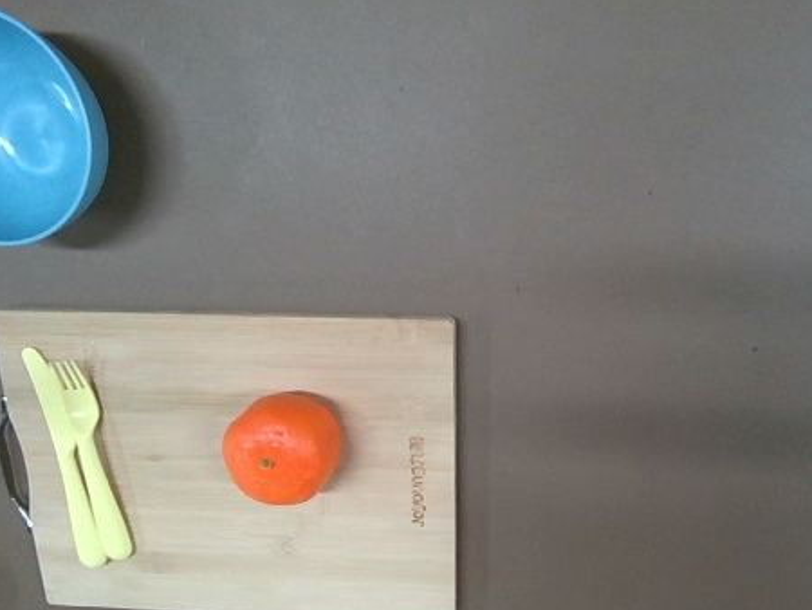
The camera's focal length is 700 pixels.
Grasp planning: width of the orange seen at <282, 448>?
About 0.08 m.
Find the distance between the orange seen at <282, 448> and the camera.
About 0.45 m.
